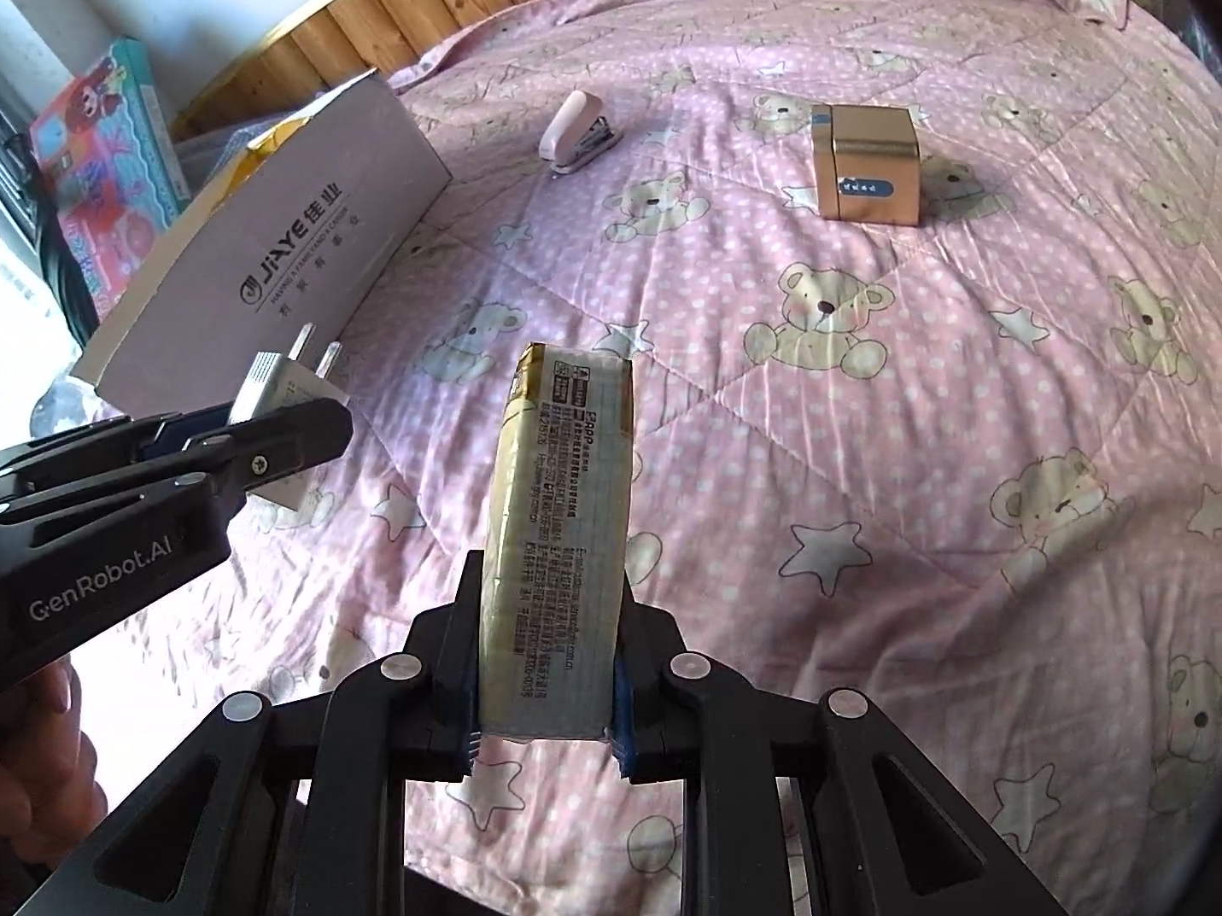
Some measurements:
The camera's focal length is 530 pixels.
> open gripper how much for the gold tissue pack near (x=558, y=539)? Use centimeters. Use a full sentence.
A grasp on the gold tissue pack near (x=558, y=539) requires a jaw opening of about 2.4 cm.
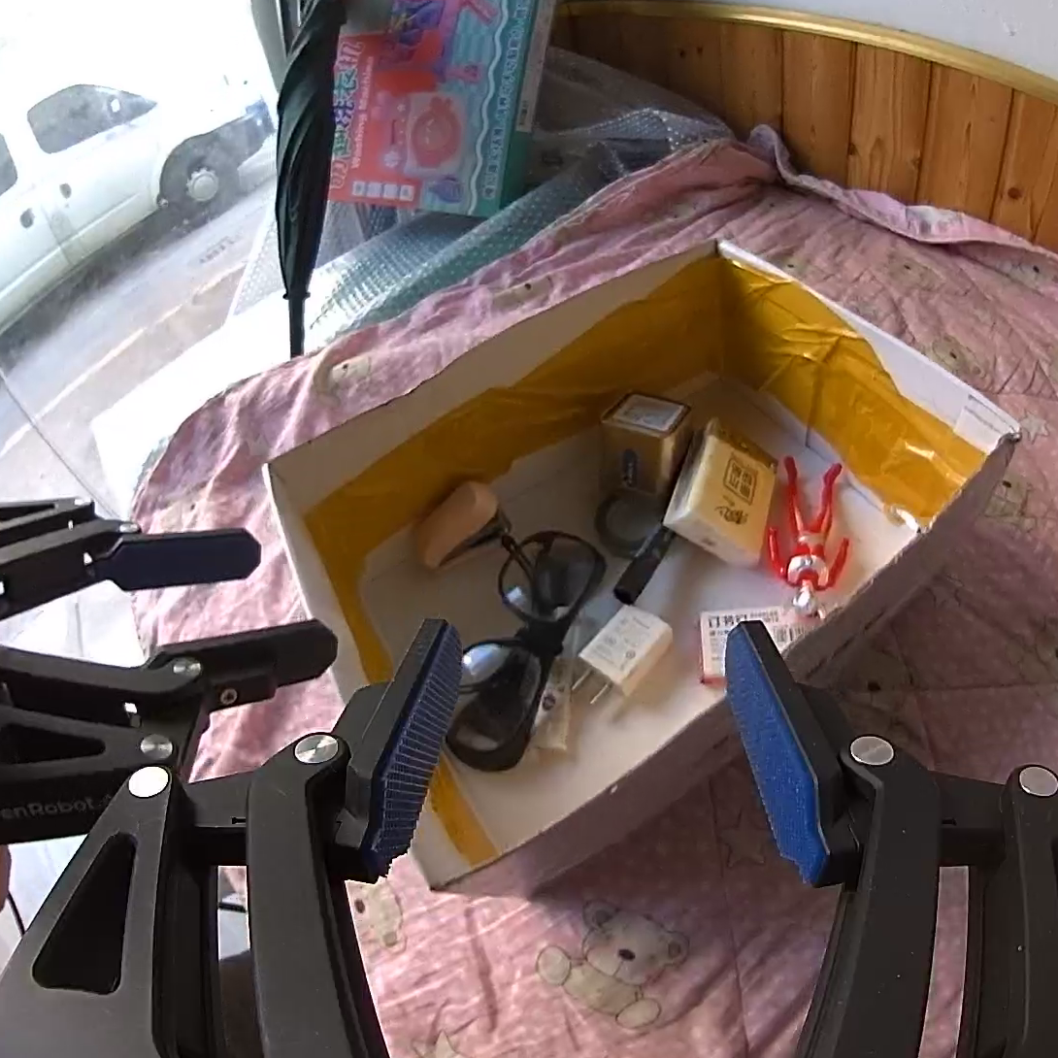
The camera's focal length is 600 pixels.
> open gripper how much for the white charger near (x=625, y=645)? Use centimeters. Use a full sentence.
A grasp on the white charger near (x=625, y=645) requires a jaw opening of about 4.2 cm.
